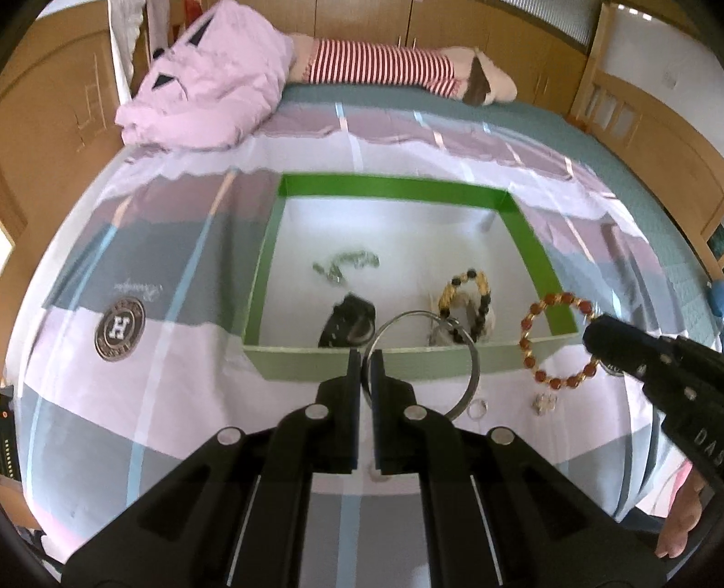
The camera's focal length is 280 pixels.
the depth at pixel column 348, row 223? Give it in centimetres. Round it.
35 centimetres
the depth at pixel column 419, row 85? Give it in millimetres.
805 millimetres
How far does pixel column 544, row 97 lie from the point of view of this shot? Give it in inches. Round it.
40 inches
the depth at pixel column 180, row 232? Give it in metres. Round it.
0.32 metres
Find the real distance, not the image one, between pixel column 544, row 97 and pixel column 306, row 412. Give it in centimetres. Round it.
177 centimetres
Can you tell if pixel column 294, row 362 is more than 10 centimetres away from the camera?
yes
